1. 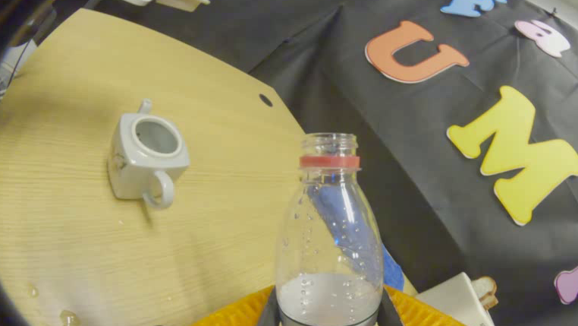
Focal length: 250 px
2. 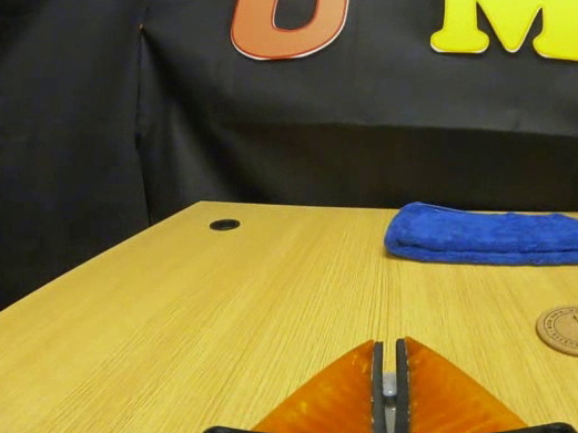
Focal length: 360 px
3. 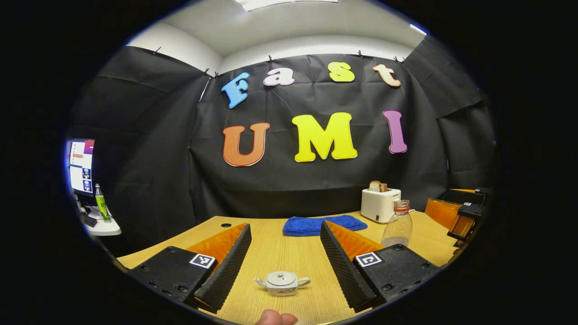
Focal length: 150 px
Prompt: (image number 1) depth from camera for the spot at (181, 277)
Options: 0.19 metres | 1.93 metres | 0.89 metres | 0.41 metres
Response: 0.19 metres

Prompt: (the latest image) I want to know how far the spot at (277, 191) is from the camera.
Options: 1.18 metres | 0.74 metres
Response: 0.74 metres

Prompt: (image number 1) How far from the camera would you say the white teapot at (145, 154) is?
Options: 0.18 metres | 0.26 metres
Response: 0.18 metres

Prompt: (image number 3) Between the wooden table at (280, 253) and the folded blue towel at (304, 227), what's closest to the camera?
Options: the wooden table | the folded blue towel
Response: the wooden table

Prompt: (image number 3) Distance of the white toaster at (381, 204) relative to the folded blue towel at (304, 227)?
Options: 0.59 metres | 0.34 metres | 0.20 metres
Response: 0.34 metres

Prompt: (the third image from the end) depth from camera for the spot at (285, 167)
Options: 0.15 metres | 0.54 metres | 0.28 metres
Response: 0.54 metres

